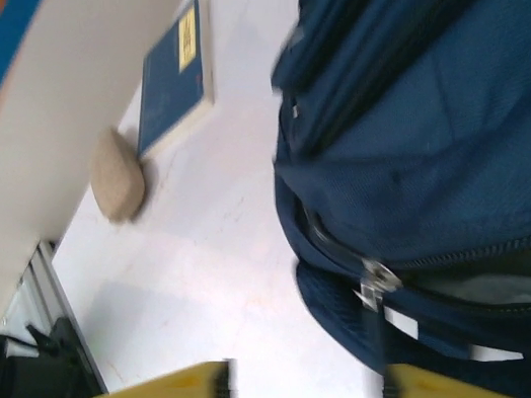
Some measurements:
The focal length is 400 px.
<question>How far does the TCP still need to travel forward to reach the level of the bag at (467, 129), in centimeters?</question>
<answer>9.4</answer>
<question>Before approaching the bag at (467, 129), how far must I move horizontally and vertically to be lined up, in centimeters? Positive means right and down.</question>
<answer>[6.4, -4.1]</answer>
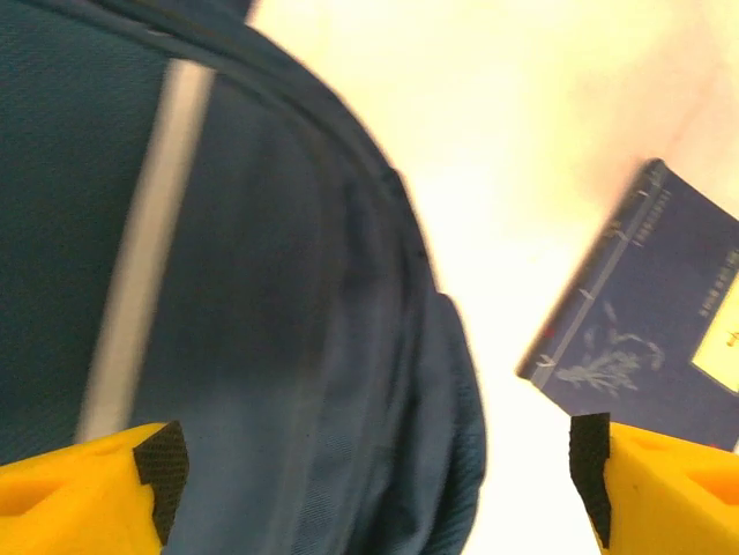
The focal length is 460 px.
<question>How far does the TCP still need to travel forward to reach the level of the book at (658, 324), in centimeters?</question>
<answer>17.5</answer>
